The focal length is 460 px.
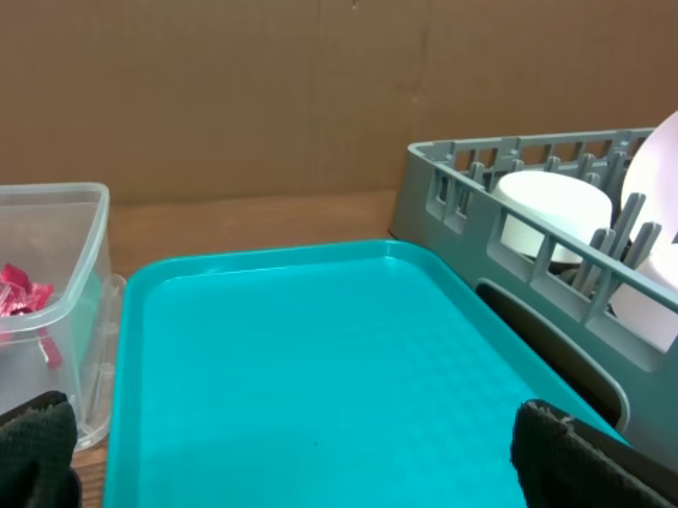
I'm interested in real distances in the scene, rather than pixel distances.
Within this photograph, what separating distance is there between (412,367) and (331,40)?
400 mm

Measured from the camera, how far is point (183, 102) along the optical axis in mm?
527

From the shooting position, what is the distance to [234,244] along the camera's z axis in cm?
49.6

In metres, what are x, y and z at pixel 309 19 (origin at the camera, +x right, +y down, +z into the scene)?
(-0.036, -0.272, 0.530)

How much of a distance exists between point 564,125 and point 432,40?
0.270 m

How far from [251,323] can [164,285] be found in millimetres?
97

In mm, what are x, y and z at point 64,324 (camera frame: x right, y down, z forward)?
(-141, 36, 222)

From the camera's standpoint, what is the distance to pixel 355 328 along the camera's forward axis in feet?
1.259

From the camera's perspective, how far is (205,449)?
0.270m

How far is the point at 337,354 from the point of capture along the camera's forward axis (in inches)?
13.94

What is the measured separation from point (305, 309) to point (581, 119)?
575 mm

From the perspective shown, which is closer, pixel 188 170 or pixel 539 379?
pixel 539 379

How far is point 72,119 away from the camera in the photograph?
496 millimetres

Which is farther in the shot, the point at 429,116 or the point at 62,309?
the point at 429,116

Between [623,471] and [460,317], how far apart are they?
34.8 cm

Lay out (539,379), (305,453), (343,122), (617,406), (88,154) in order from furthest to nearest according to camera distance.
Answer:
(343,122) > (88,154) > (539,379) > (617,406) > (305,453)

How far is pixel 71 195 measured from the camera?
1.129 feet

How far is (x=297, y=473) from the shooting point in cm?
26.4

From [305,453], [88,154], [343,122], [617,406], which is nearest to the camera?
[305,453]

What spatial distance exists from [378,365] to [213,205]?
329 mm

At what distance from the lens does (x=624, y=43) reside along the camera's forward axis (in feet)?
2.270

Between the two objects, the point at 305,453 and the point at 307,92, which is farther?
the point at 307,92

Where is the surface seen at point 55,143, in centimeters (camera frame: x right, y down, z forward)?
(-32.8, -12.8, 50.2)
